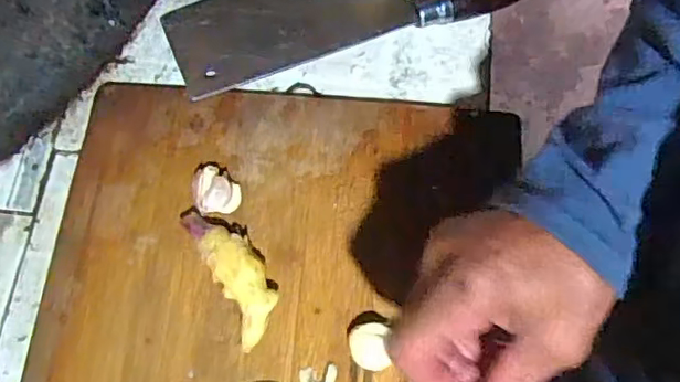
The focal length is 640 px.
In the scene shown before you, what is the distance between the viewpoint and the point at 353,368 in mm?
412

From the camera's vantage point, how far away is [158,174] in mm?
456

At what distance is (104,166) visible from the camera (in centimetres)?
46.5

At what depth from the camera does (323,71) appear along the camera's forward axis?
1.661ft

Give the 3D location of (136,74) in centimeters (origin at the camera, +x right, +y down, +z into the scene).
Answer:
(-16.2, -9.3, 50.5)

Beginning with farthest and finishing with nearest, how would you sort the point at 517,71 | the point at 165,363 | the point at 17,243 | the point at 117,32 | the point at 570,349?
1. the point at 517,71
2. the point at 117,32
3. the point at 17,243
4. the point at 165,363
5. the point at 570,349

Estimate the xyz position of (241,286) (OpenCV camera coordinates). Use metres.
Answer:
(-0.064, 0.061, 0.409)

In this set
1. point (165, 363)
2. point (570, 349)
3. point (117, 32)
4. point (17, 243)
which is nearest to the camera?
point (570, 349)

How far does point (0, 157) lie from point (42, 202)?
0.164 feet

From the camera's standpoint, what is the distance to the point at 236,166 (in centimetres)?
45.8

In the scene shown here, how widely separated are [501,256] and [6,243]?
358mm

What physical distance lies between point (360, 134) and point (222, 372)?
190mm

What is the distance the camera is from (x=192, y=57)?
0.495 metres

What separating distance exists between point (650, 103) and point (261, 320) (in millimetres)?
254

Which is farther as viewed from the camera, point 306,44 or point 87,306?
point 306,44

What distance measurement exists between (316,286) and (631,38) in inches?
9.50

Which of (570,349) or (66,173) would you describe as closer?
(570,349)

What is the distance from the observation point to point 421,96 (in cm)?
49.8

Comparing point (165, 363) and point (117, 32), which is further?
point (117, 32)

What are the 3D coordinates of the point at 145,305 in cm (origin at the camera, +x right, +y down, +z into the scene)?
(-13.0, 7.6, 42.2)

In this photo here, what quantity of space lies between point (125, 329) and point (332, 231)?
152 mm

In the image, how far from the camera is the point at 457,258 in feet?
0.933

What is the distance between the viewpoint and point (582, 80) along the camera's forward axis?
1401 mm
